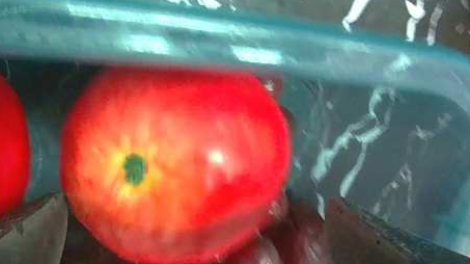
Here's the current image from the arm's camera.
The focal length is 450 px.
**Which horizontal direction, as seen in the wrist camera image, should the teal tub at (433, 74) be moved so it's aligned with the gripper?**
left

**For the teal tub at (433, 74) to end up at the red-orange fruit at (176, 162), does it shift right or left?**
left

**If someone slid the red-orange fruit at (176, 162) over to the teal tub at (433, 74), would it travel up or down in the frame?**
up

